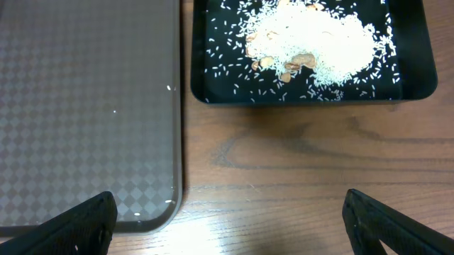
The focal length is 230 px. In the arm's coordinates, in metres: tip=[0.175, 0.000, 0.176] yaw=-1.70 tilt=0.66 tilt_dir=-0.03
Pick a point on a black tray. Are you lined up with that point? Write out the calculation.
Black tray: pixel (415, 87)
Going straight down, the gripper lands at: (237, 190)
Offset right in the picture ≈ 0.213 m
Offset up in the picture ≈ 0.119 m
Picture right, in the arm's axes = (cos(yaw), sin(yaw)) = (cos(-1.70), sin(-1.70)) = (-0.129, -0.992)
Picture up, in the arm's axes = (-sin(yaw), cos(yaw)) = (0.992, -0.129)
Move = offset right · picture right + offset up · picture up = 0.213 · (-0.129, -0.992) + 0.119 · (0.992, -0.129) = (0.091, -0.227) m
Target = tip + move = (0.175, 0.000) + (0.091, -0.227) = (0.266, -0.227) m
Length of the move = √(0.091² + (-0.227)²) = 0.245 m
Lined up (within 0.02 m)? 0.245 ≥ 0.02, so no
